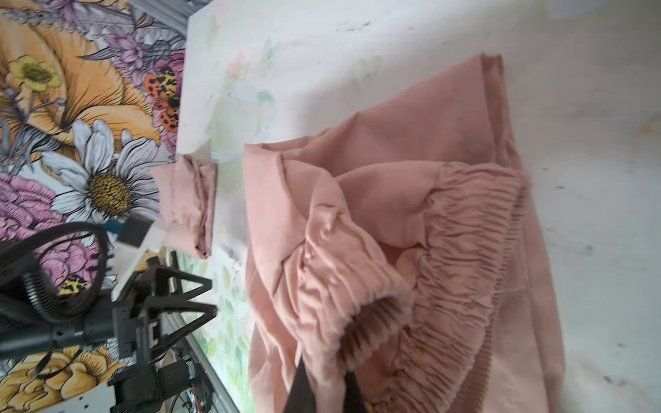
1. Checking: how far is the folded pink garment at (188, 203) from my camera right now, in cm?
51.9 cm.
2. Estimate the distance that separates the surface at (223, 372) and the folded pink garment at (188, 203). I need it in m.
0.339 m.
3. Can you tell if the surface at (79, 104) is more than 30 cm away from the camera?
Yep.
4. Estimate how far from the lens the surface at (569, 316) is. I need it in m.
0.150 m.
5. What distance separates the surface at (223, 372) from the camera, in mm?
464 mm.
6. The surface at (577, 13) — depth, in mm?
149 mm.
